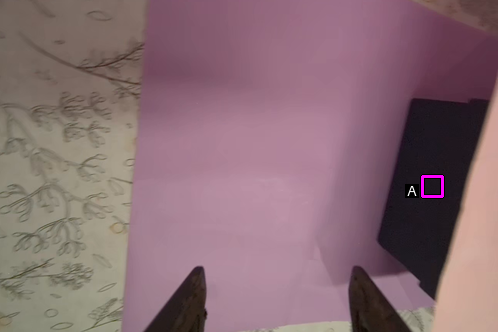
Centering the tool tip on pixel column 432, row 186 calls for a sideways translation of 116 mm right.
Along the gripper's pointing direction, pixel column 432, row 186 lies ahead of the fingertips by 92 mm.
